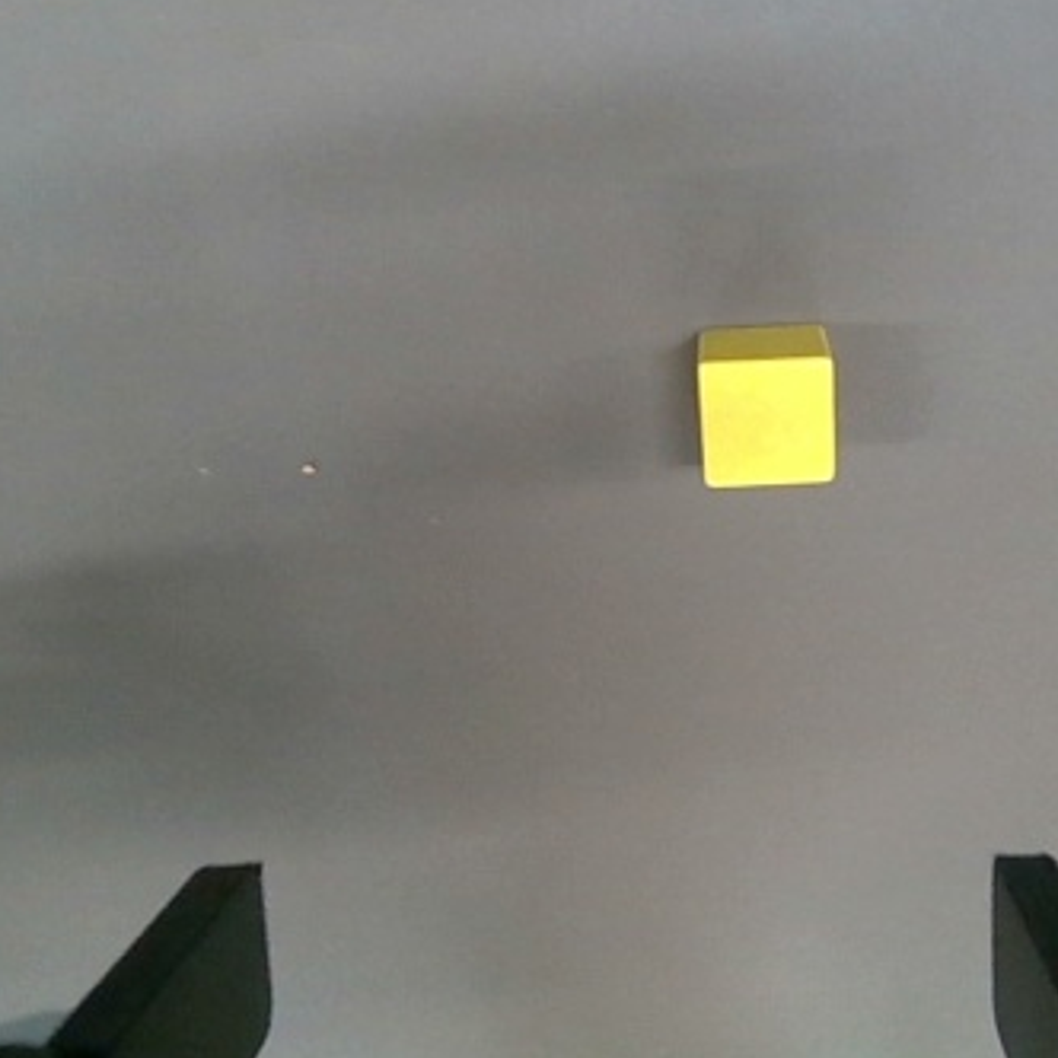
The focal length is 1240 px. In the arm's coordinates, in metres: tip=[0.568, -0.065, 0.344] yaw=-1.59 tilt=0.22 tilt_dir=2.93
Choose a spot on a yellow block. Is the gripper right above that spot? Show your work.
Yellow block: pixel (763, 377)
Spot straight below the gripper: (711, 302)
Offset right in the picture ~ 0.019 m
Offset up in the picture ~ -0.018 m
Picture right, in the arm's axes = (cos(yaw), sin(yaw)) = (cos(-1.59), sin(-1.59)) = (-0.019, -1.000)
Picture up, in the arm's axes = (-sin(yaw), cos(yaw)) = (1.000, -0.019)
Move = offset right * picture right + offset up * picture up = 0.019 * (-0.019, -1.000) + (-0.018) * (1.000, -0.019) = (-0.018, -0.019) m
New position = tip + move = (0.568, -0.065) + (-0.018, -0.019) = (0.550, -0.084) m
Distance to move = sqrt((-0.018)**2 + (-0.019)**2) = 0.026 m
Lined up (within 0.02 m)? 0.026 >= 0.02, so no
